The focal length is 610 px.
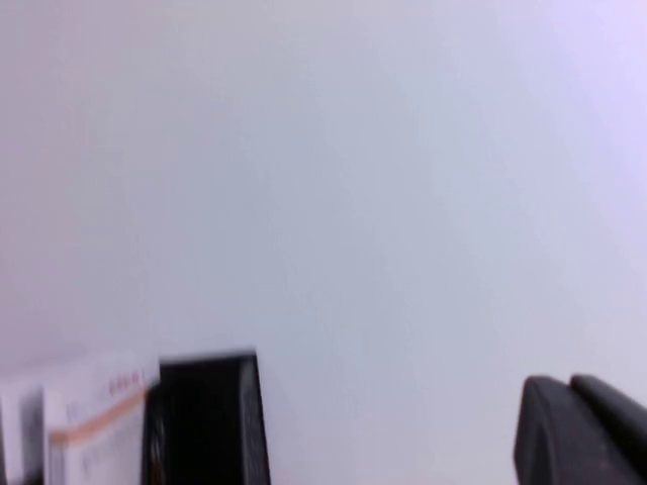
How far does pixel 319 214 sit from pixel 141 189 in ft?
0.509

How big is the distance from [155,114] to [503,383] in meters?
0.379

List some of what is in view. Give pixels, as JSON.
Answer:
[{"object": "book", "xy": [96, 424]}]

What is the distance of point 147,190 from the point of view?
52.7 cm

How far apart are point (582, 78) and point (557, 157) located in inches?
2.85

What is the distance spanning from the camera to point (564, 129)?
0.536m

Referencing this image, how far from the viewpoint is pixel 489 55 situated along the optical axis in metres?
0.535

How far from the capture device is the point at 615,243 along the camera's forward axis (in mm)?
536

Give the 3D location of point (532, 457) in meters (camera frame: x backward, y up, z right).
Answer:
(-0.105, -0.035, 0.037)

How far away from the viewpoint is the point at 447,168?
1.750ft

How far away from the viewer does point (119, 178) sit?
1.726ft

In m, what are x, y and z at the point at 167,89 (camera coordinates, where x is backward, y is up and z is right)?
(-0.527, 0.138, -0.127)

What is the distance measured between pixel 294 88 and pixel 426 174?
136 millimetres

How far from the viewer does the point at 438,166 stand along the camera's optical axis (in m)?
0.533

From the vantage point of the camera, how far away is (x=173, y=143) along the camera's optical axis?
0.527 meters
